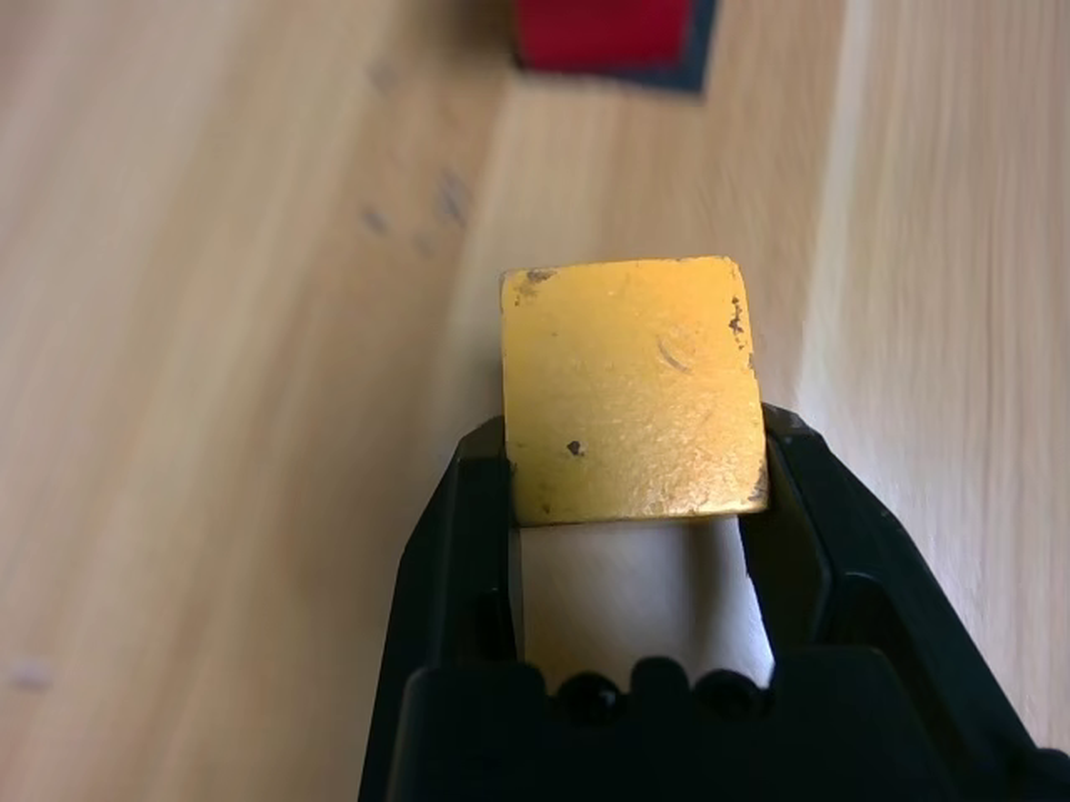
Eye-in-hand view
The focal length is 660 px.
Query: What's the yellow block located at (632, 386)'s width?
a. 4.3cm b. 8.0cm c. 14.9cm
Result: a.
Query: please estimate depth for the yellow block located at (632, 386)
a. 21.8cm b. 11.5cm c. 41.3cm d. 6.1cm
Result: b.
